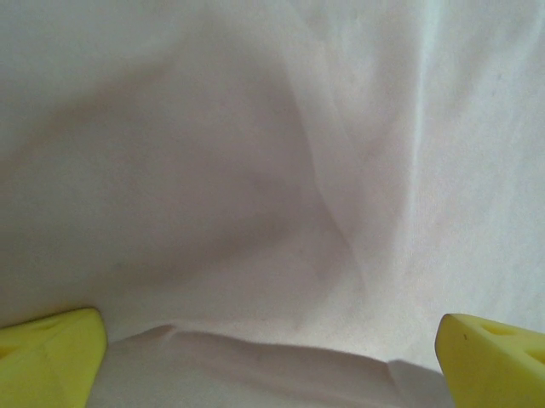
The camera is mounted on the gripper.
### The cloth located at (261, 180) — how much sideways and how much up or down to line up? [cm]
left 0.3, up 2.5

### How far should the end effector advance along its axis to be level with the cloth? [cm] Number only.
5.0

